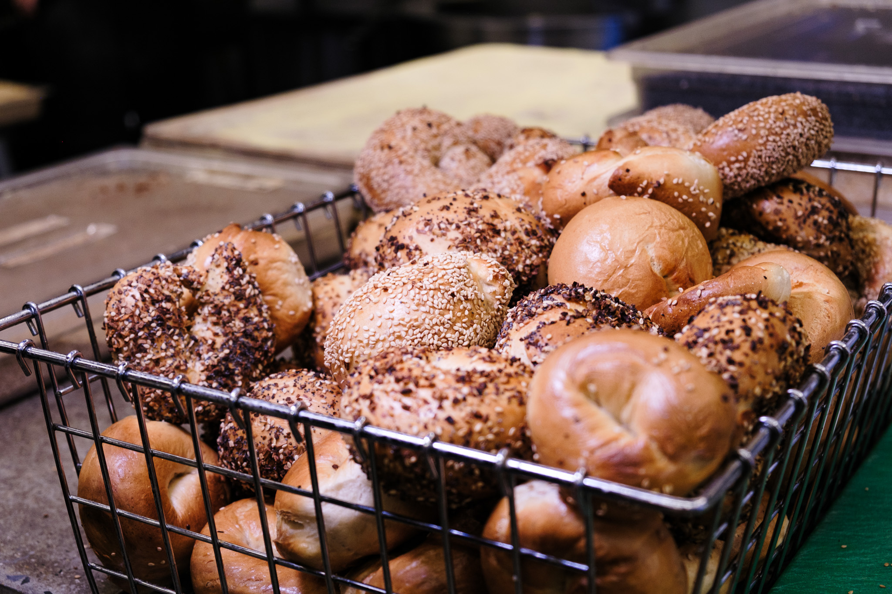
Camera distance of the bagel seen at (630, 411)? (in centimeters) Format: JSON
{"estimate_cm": 51.7}

